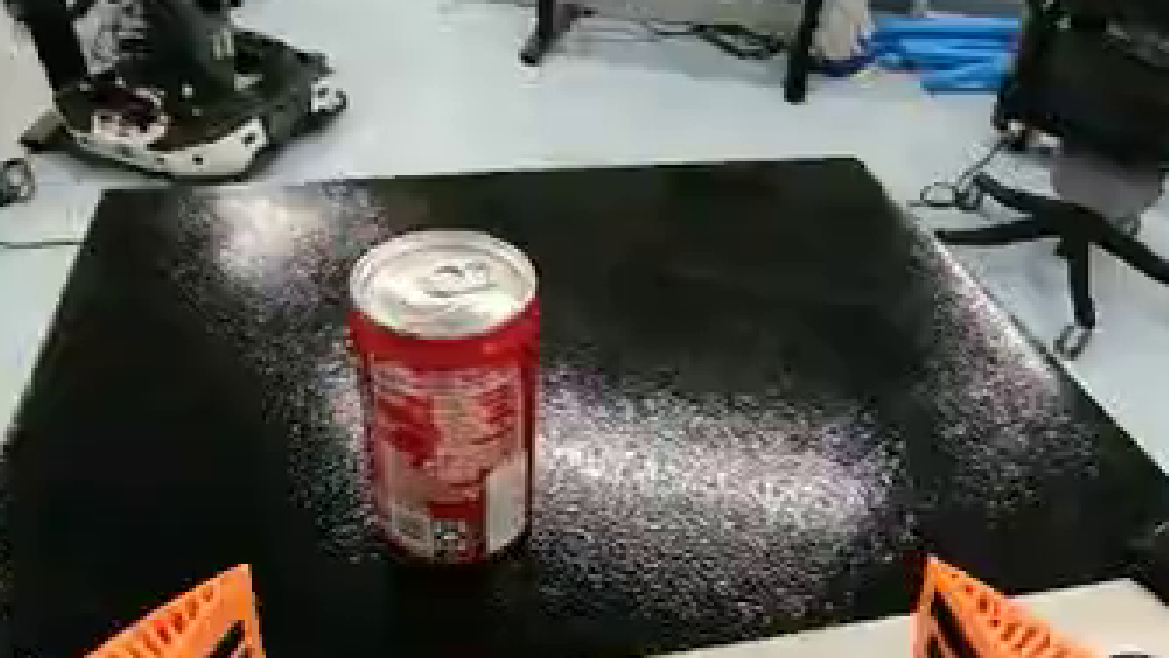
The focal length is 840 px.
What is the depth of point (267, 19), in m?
2.929
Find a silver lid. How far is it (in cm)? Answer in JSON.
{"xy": [449, 281], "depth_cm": 25.3}
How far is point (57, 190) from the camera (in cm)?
197.3
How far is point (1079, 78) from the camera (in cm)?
168.1
